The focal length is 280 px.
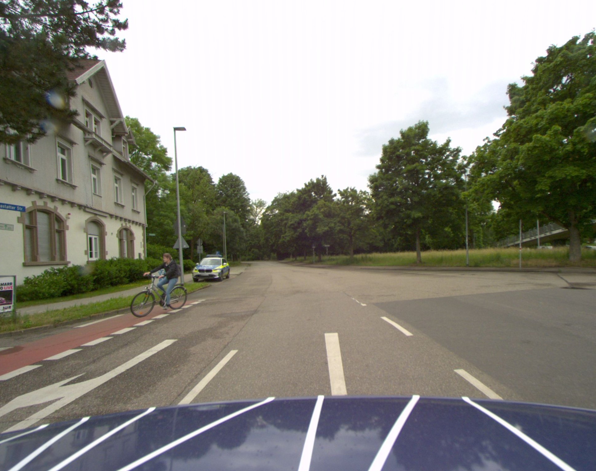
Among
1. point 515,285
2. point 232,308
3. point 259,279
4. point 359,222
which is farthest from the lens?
point 359,222

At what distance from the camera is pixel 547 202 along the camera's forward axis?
15494 millimetres

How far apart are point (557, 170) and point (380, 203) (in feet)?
36.5

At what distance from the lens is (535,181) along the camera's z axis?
15.5m

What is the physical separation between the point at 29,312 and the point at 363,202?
28753 millimetres

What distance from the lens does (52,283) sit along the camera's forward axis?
12001 mm

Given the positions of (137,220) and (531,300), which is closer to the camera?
(531,300)

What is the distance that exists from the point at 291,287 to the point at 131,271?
1029 cm

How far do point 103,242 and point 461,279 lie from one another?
2202 cm

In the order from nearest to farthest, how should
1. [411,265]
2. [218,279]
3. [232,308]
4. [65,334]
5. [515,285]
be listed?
1. [65,334]
2. [232,308]
3. [515,285]
4. [218,279]
5. [411,265]

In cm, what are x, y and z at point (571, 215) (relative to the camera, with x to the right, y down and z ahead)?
(1778, -131, 1687)

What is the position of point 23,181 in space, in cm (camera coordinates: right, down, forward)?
(-1168, -223, 1342)

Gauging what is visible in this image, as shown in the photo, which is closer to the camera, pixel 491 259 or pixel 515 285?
pixel 515 285

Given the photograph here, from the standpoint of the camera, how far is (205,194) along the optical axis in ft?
132

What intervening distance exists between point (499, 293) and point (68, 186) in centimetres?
2085

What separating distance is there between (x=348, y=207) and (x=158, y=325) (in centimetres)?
2662

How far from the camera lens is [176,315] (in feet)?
28.1

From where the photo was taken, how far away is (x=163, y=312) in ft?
26.8

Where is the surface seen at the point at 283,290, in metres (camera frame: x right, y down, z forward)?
(-0.62, 2.55, 12.97)

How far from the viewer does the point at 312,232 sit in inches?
1369

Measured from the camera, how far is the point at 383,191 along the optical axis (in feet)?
76.4

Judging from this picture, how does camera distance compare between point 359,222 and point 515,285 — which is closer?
point 515,285

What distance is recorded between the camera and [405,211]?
22.4m
